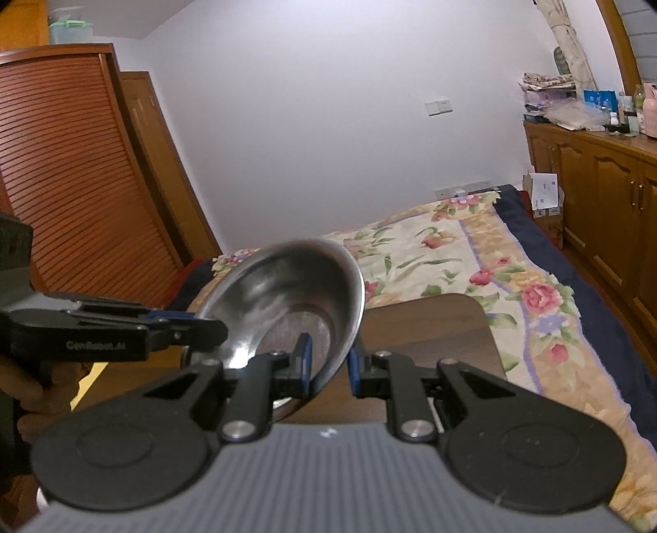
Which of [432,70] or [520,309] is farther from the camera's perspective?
[432,70]

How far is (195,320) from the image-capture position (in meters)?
0.188

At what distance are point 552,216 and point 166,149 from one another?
2718mm

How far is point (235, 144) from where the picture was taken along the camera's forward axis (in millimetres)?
2041

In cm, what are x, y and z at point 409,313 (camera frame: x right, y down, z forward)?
(8.9, 4.9, 33.8)

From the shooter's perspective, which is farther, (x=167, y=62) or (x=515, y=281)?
(x=167, y=62)

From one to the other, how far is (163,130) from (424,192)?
2.061 metres

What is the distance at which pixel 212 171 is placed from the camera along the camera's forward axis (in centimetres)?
217.7

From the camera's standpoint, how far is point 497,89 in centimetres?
151.1

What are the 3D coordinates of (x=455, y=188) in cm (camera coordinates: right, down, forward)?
(85.9, -56.8, 192.0)

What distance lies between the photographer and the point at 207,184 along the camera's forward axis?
88.14 inches

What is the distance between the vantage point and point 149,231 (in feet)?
3.974

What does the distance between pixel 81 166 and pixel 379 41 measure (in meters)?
1.809

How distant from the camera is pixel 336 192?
2.097 meters

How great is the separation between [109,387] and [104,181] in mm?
983

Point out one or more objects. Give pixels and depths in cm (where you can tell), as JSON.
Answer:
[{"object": "table", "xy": [431, 336], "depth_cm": 29.4}, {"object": "slatted wooden wardrobe", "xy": [74, 185]}]

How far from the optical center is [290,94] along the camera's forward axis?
5.897 feet

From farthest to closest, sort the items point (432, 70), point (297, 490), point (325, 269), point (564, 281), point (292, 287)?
point (432, 70) → point (564, 281) → point (292, 287) → point (325, 269) → point (297, 490)
